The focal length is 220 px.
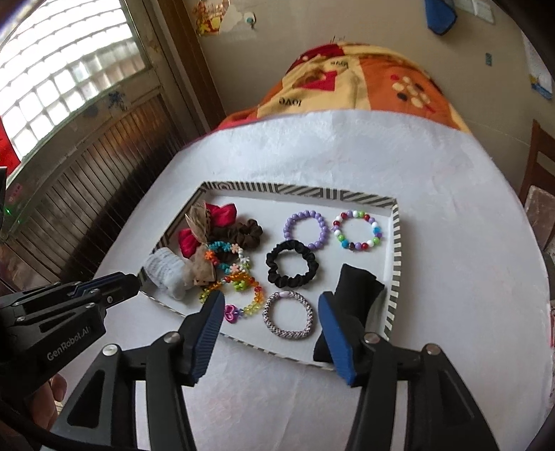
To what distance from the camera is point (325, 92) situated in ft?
1.43

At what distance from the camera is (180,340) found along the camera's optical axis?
0.231 ft

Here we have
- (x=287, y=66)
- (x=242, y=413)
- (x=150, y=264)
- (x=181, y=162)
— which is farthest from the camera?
(x=287, y=66)

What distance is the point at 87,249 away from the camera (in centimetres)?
39.7

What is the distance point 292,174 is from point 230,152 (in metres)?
0.16

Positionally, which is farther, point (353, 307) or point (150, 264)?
point (150, 264)

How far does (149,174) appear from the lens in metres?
0.58

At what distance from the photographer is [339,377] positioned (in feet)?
0.58

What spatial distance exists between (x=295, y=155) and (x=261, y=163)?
7.0 centimetres

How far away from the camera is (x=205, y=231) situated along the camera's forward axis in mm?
298

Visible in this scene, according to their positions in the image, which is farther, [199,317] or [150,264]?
[150,264]

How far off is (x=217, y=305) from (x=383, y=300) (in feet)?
0.63

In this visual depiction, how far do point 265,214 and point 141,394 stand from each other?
1.089 ft

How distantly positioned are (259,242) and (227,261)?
52 mm

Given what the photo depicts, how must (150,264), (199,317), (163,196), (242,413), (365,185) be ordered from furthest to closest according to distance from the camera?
(163,196) > (365,185) > (150,264) > (242,413) > (199,317)

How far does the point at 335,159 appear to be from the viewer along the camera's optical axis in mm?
374

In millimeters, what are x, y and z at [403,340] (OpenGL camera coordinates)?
(139, -122, -185)

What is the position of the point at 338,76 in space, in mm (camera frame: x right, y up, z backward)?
(158, 383, -448)

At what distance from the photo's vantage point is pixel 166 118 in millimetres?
603

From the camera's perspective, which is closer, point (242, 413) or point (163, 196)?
point (242, 413)

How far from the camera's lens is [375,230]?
0.28m

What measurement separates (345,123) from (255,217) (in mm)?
258

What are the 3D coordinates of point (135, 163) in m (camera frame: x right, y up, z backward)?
(-0.414, 0.190, -0.527)
